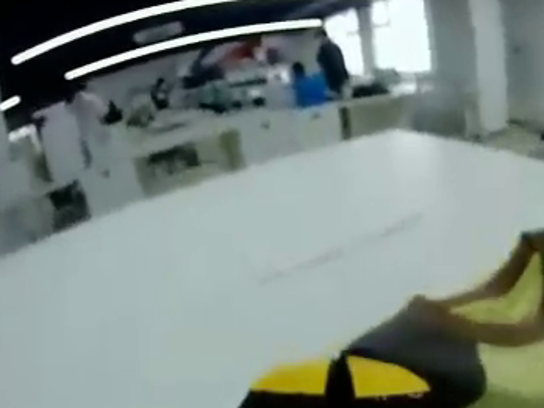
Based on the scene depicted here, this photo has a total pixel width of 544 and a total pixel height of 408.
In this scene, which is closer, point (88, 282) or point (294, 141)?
point (88, 282)

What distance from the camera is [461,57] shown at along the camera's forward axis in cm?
360.9

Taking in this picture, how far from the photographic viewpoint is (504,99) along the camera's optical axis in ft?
11.94

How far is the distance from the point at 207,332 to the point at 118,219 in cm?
58.7

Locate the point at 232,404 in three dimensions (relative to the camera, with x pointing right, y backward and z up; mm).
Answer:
(-45, -269, -184)

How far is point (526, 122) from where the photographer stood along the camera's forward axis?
360.9cm

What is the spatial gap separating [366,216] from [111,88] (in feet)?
20.12

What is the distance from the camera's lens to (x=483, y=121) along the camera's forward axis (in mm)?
3628

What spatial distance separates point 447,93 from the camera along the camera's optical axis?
260.1 cm

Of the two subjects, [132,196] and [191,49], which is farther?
[191,49]

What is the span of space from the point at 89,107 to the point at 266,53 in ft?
11.10

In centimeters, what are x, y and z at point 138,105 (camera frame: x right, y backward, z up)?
(-240.3, -534.6, 170.5)

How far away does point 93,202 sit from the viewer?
201.1 centimetres

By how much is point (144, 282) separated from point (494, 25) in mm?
4975

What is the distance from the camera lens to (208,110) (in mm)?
5366

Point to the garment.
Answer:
(535, 343)

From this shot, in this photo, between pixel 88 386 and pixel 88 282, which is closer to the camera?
pixel 88 386

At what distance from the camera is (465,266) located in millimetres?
369

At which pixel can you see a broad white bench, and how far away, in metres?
(138, 319), 0.419 metres
